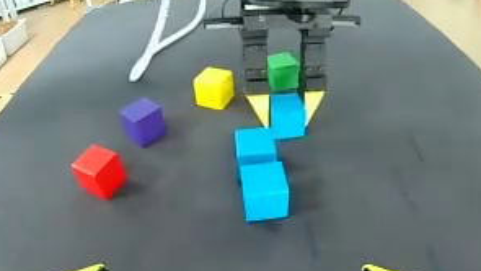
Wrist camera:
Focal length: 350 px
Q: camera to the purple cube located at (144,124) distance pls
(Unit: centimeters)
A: About 30.4cm
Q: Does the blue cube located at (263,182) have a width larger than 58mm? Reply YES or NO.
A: NO
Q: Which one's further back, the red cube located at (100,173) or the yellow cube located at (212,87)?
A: The yellow cube
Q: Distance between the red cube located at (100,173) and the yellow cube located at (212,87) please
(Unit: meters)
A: About 0.142m
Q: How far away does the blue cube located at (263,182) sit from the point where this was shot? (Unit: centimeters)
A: About 23.6cm
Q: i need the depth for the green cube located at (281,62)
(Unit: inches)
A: About 14.2in
